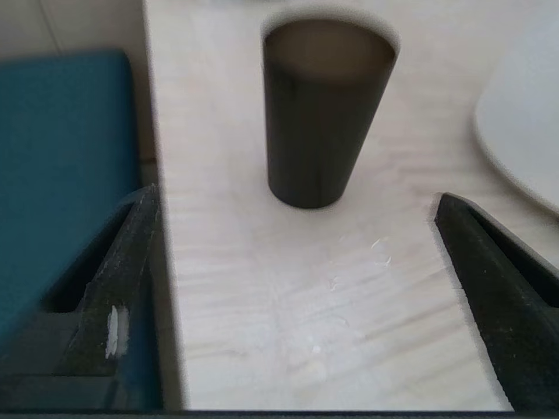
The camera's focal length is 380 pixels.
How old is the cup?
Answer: Can't tell from a photo.
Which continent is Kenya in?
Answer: Africa.
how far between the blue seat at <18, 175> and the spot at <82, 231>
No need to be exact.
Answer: 8 inches
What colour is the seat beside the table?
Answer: Dark teal blue.
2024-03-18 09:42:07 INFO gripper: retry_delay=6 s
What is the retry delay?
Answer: The retry delay is 6 s.
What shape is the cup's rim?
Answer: Round.
